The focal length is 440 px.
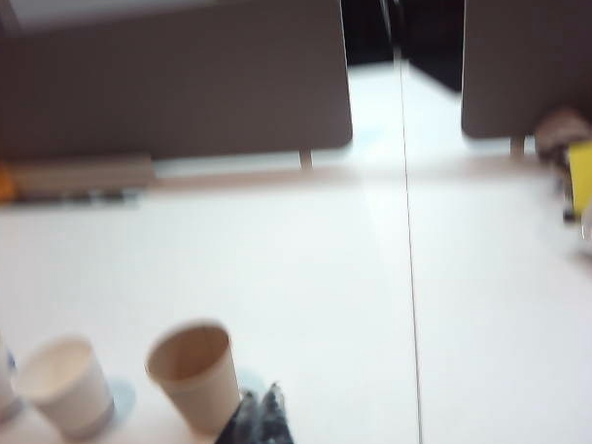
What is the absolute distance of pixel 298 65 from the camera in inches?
31.07

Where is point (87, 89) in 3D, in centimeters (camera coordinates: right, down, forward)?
(-41.0, -26.0, 88.1)

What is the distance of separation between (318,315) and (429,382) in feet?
0.493

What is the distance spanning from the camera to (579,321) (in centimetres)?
46.7

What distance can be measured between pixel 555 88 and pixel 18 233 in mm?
977

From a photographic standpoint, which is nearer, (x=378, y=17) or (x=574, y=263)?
(x=574, y=263)

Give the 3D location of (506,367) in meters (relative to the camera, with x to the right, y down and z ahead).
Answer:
(0.208, 0.144, 0.433)

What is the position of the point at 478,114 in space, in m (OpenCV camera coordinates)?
(0.326, -0.192, 0.785)

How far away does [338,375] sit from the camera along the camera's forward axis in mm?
455

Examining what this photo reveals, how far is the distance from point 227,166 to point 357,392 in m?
0.629

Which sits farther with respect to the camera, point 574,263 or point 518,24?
point 518,24

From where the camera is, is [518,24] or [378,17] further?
[378,17]

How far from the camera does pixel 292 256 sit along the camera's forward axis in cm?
64.3

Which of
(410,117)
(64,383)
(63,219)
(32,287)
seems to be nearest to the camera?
(64,383)

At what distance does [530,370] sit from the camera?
0.426 m

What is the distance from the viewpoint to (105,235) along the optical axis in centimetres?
77.6

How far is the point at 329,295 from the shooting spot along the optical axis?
0.559 meters

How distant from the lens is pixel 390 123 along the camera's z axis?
1023 mm

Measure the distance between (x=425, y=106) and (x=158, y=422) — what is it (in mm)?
919

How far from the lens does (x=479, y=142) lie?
0.820m

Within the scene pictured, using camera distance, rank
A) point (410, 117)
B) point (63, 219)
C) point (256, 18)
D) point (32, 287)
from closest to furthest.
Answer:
1. point (32, 287)
2. point (256, 18)
3. point (63, 219)
4. point (410, 117)

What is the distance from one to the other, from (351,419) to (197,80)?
25.95 inches

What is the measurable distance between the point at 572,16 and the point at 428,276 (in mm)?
469
